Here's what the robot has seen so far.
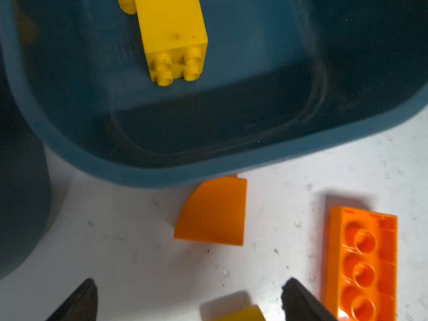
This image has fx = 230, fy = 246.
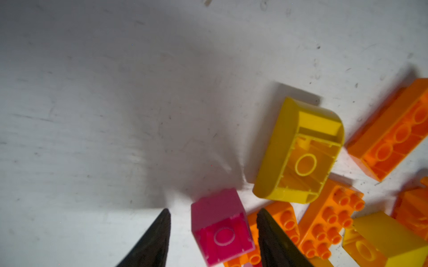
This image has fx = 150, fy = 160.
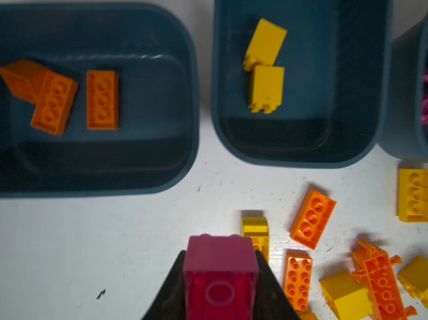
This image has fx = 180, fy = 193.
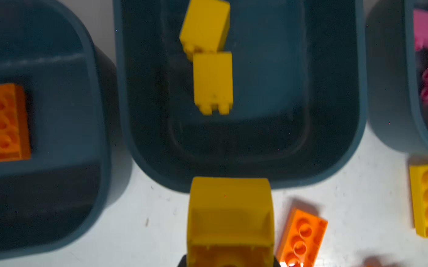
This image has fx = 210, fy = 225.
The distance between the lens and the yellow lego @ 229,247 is 7.1 cm.
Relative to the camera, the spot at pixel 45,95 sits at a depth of 21.1 cm.
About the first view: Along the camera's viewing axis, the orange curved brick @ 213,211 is 10.6 cm out.
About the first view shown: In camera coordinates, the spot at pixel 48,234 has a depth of 12.2 cm.
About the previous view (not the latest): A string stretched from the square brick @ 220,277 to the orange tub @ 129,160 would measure 19.8 cm.
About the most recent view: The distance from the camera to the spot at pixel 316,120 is 18.5 cm.
